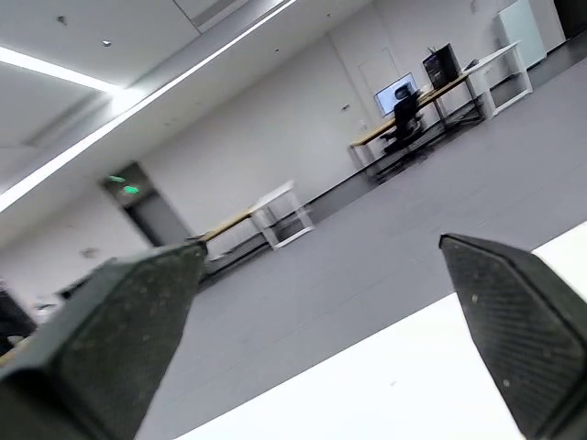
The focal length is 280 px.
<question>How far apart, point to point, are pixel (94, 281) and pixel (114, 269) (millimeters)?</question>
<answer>5</answer>
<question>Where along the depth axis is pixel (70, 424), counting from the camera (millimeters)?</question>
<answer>51</answer>
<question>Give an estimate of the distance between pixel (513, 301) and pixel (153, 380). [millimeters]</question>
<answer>88</answer>
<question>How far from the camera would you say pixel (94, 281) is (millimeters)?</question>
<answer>63</answer>
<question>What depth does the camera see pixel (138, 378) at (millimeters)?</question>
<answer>64</answer>
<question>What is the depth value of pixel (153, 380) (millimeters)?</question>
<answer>68</answer>
